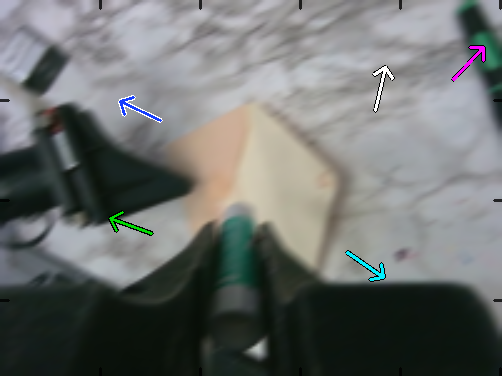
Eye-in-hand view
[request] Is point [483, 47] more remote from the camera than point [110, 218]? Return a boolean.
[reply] False
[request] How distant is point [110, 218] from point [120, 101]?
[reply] Approximately 162 mm
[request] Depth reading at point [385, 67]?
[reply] Approximately 199 mm
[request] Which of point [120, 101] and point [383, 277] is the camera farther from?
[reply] Point [120, 101]
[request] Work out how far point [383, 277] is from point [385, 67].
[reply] Approximately 147 mm
